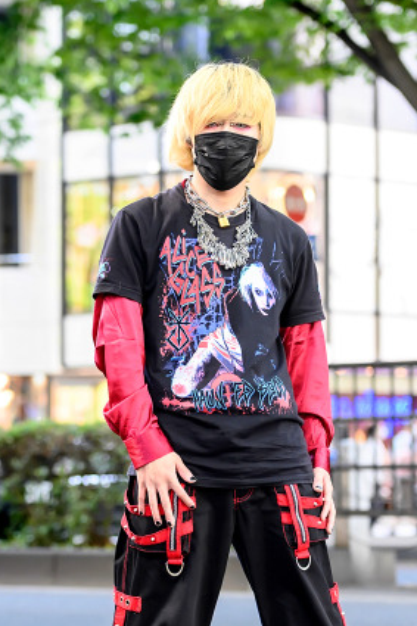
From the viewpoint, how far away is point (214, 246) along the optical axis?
4.27 m

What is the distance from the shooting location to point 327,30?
16170 millimetres

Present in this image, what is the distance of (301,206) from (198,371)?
1675cm

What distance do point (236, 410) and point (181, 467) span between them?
20 cm

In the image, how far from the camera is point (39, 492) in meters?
15.4

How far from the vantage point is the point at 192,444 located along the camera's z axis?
4.12 m

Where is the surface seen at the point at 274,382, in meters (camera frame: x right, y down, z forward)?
(0.15, 0.16, 4.20)

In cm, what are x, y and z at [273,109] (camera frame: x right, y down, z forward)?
(15, -48, 431)

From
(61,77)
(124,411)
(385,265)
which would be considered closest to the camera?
(124,411)

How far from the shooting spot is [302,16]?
55.9 ft

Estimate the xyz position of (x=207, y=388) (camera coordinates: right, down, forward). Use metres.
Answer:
(0.00, 0.17, 4.13)

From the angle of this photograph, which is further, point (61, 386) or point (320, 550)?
point (61, 386)

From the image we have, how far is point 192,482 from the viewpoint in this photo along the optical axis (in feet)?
13.3

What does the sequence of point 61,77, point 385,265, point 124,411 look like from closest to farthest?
point 124,411 < point 61,77 < point 385,265

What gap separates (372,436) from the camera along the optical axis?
576 inches

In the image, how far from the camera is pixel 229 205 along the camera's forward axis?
171 inches

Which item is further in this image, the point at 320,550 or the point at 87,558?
the point at 87,558

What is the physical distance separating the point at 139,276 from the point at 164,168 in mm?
33173

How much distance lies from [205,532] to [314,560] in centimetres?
27

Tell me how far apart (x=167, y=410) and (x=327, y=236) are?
108ft

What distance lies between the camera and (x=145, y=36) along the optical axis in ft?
59.1

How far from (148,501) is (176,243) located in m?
0.63

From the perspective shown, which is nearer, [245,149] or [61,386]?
[245,149]
